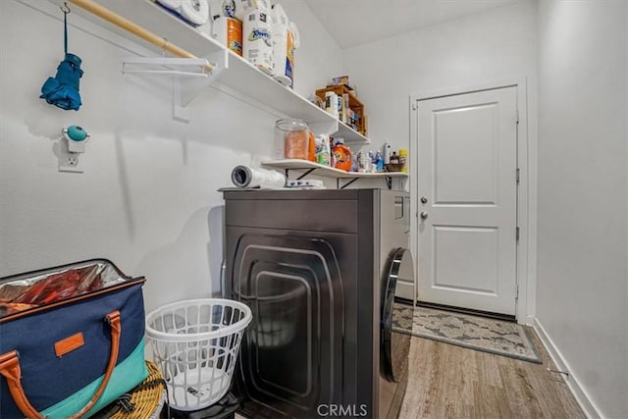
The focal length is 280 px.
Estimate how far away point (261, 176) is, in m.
1.248
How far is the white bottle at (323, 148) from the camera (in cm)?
202.1
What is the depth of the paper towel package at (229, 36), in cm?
126.8
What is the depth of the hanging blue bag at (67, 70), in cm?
80.6
